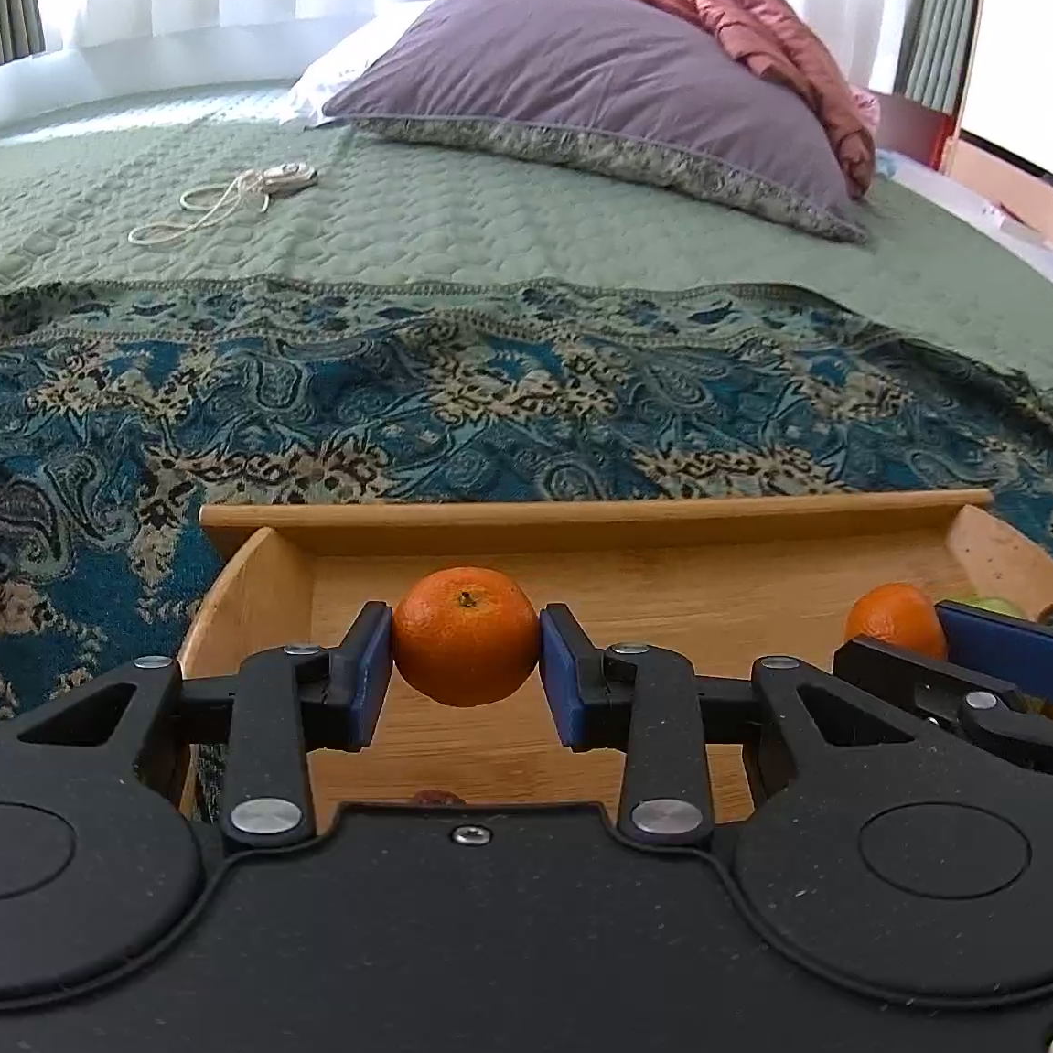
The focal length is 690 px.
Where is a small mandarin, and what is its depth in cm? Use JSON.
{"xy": [465, 640], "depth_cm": 13.7}
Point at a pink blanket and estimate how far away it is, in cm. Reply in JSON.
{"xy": [766, 31], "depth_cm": 76.1}
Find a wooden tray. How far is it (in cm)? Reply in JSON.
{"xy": [591, 513], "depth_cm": 25.4}
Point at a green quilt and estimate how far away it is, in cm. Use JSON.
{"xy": [474, 205], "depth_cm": 61.6}
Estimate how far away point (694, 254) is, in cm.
57.0
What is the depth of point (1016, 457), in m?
0.342
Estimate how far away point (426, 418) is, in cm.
33.2
